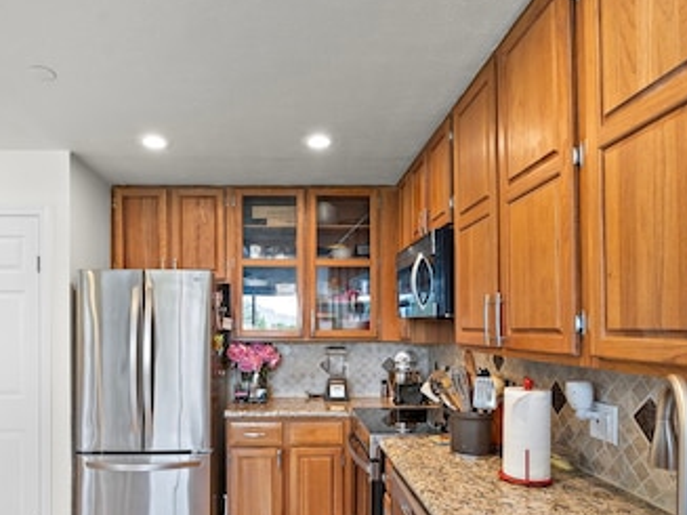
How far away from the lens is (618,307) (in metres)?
1.21

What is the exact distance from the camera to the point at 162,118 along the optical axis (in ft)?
8.42

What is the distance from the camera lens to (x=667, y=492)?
1.42m

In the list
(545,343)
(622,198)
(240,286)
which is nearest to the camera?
(622,198)

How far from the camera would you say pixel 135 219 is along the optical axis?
3.59 metres

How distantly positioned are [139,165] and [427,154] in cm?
171

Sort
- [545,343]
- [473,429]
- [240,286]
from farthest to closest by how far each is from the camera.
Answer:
1. [240,286]
2. [473,429]
3. [545,343]

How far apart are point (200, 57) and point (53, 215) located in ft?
4.94

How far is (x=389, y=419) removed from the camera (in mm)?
2748

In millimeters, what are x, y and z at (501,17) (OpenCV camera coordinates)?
(492, -747, 1814)

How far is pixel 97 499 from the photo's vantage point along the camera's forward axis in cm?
274

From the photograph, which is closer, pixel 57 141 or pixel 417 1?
pixel 417 1

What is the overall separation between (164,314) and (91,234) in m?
0.76

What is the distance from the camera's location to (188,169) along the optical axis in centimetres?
331

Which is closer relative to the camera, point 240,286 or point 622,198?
point 622,198

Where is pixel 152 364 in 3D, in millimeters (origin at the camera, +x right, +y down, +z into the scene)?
(-1099, 620, 2872)

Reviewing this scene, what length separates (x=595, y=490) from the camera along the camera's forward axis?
161 cm

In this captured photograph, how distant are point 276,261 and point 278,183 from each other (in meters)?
0.54

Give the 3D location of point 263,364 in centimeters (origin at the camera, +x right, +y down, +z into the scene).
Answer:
(-58, 78, 365)

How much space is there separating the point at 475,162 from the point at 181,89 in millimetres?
1255

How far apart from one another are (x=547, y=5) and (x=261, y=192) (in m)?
2.40

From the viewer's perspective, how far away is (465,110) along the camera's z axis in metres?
2.33

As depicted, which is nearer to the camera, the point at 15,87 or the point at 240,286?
the point at 15,87
